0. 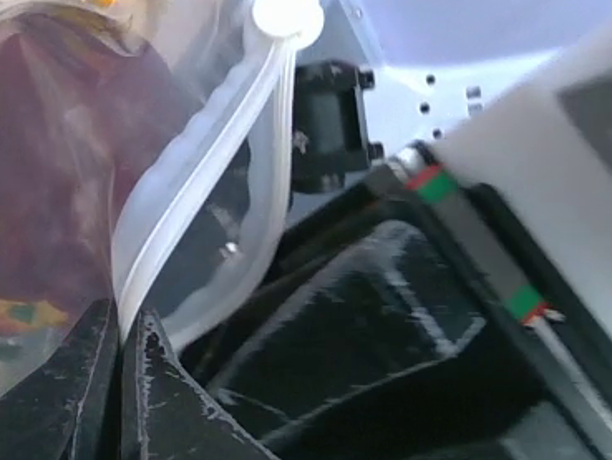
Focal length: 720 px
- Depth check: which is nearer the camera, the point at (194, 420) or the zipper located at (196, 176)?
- The point at (194, 420)
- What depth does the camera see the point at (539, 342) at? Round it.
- 13 cm
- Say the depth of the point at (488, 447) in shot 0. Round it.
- 13 cm
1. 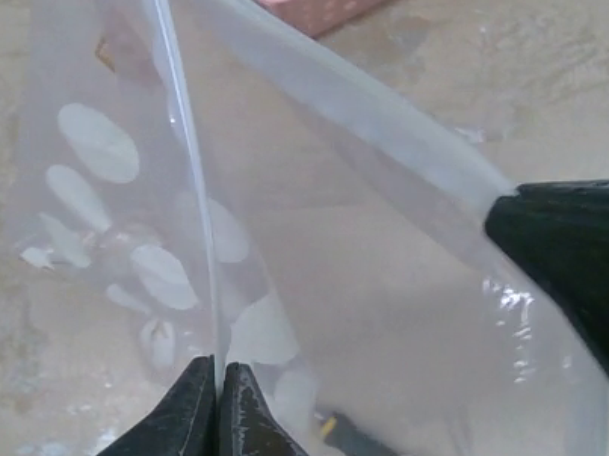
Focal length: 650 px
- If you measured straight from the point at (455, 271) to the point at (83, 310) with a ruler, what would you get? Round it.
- 24 cm
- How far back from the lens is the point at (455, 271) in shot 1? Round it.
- 42 cm
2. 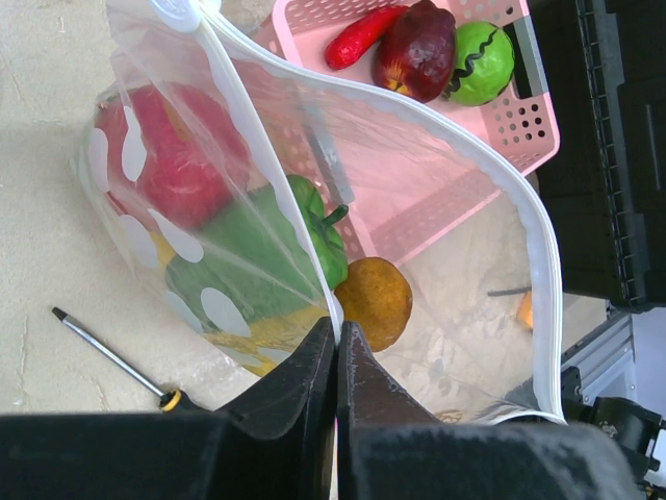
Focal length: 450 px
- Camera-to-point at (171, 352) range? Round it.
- 35 cm
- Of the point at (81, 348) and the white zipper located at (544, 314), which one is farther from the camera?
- The point at (81, 348)
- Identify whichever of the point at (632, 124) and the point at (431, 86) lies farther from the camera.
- The point at (632, 124)
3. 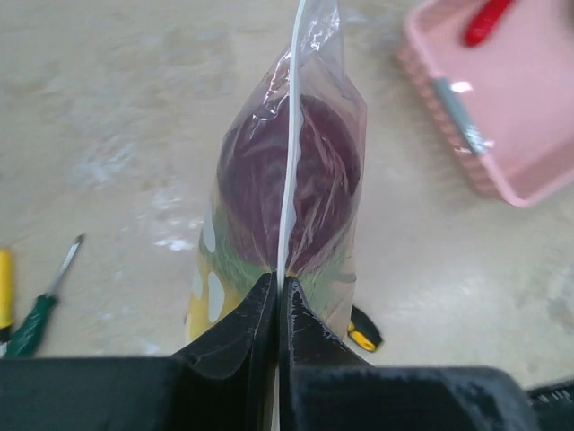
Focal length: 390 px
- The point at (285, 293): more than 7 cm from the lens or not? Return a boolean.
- True
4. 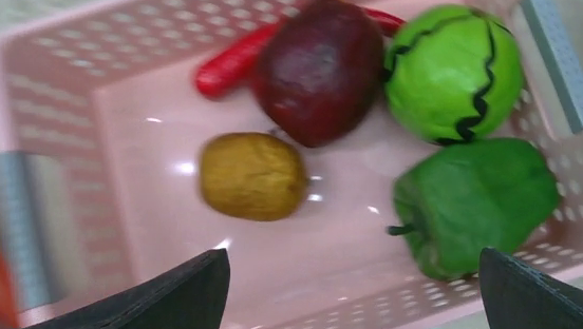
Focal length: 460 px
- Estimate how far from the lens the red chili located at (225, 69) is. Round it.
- 30 cm
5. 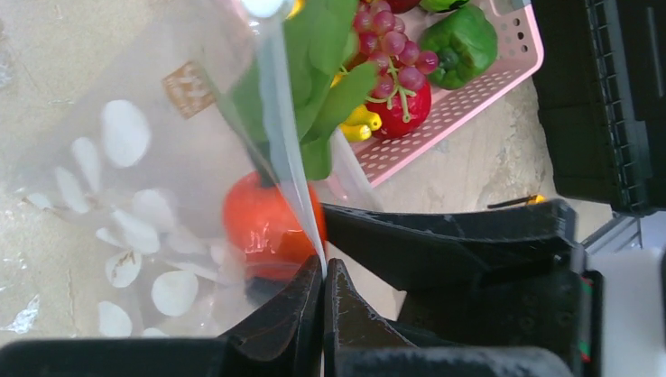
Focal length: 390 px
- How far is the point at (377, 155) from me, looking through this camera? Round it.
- 38 cm
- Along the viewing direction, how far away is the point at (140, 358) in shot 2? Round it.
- 33 cm
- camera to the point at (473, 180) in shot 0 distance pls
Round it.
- 14 cm
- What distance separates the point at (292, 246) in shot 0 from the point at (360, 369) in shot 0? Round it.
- 4 cm
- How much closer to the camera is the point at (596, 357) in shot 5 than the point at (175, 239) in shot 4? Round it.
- 20 cm
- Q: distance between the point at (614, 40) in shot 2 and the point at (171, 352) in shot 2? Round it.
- 53 cm
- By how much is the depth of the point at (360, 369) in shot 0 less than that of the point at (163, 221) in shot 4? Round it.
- 18 cm
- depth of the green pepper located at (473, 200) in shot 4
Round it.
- 22 cm
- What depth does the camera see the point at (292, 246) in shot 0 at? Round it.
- 17 cm
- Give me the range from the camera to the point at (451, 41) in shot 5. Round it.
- 39 cm
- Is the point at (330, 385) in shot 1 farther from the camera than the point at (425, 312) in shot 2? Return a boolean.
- False
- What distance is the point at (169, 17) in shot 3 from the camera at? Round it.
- 42 cm
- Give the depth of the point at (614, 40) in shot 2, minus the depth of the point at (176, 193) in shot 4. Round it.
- 13 cm
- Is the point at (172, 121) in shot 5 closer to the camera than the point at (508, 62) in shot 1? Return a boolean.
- True
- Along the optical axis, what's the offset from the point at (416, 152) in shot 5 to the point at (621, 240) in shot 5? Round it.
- 34 cm
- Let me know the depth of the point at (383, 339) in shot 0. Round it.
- 14 cm
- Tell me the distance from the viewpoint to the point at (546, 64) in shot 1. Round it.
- 43 cm
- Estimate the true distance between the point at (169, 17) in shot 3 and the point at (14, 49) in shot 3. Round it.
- 17 cm
